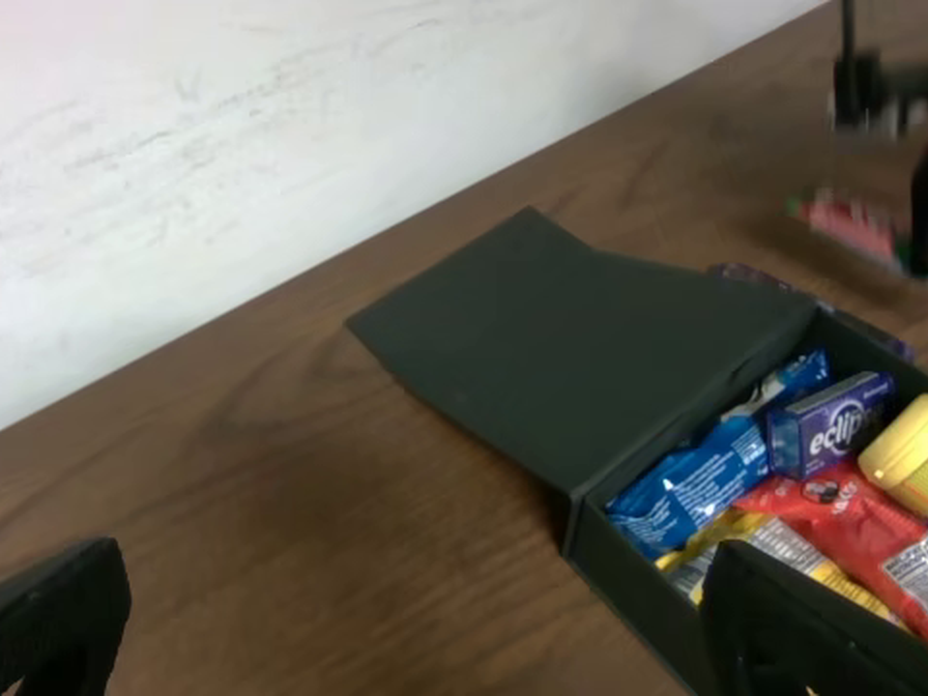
To tow the lid at (921,428) over to the blue packet at (706,474), which way should the robot drag it, left or right?
left
Cropping away the half of the image without the blue packet at (706,474), which half would be kept, left or right?
right
If the lid at (921,428) were slid sideways to the nearer side edge of the photo, which edge would it reach, left or right?
right
